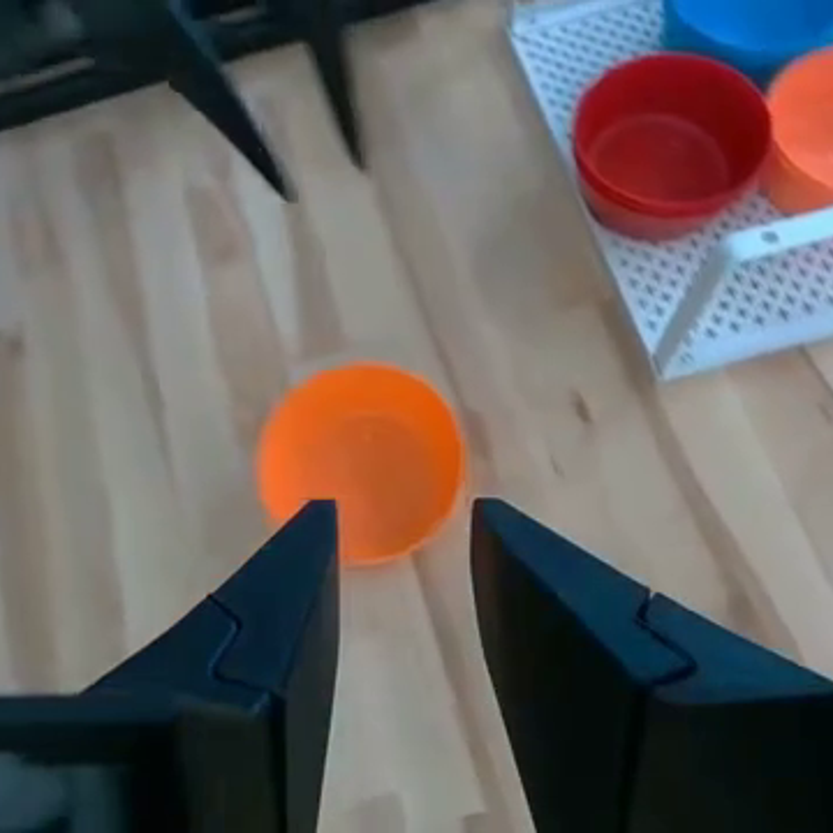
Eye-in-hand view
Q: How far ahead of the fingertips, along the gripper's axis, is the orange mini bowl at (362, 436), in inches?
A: 13.7 in
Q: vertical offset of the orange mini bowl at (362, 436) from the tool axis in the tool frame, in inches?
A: down 5.0 in
